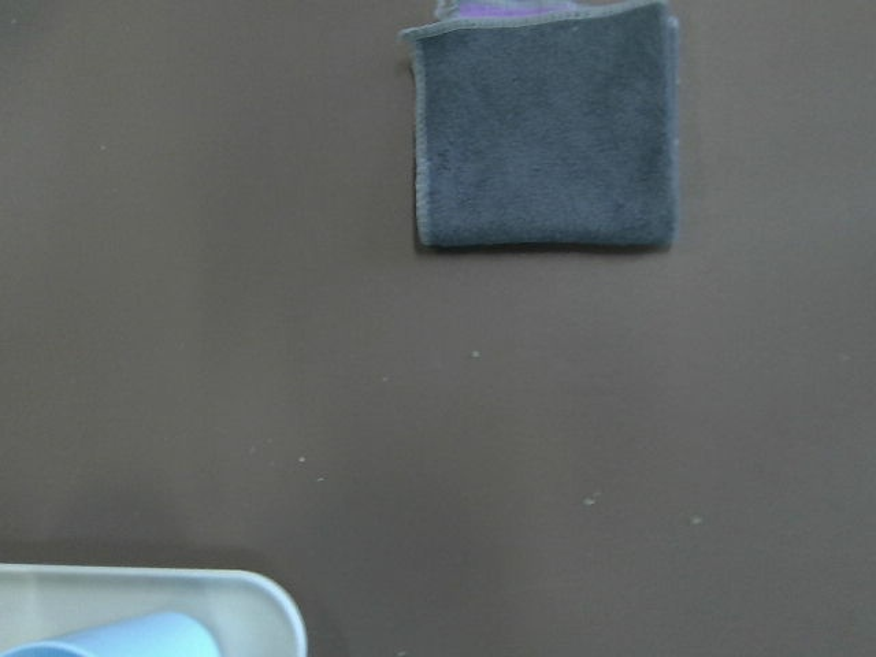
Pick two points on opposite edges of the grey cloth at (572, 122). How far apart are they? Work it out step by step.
True span ~ 12.4 cm
Edge pixels: (417, 124), (676, 122)
Span in the image = sqrt((676 - 417)**2 + (124 - 122)**2) = 259 px
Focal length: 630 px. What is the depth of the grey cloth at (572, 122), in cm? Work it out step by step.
Depth = focal length * true span / span in the image = 630 * 12.4 / 259 = 30.2 cm
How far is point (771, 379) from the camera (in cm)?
28.6
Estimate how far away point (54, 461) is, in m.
0.315
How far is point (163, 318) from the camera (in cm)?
32.2
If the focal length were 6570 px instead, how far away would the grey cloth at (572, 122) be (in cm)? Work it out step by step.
Depth = focal length * true span / span in the image = 6570 * 12.4 / 259 = 314.5 cm
